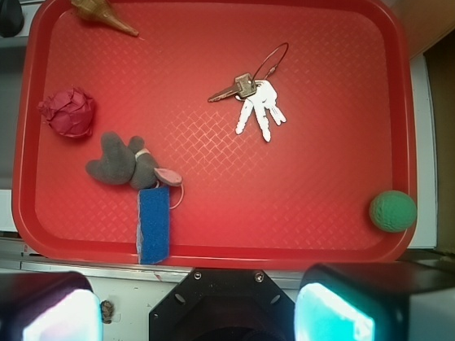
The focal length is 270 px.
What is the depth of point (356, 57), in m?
0.27
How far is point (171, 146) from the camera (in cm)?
26.2
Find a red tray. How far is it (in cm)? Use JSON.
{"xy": [282, 203], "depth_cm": 25.6}
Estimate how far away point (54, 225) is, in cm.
26.4
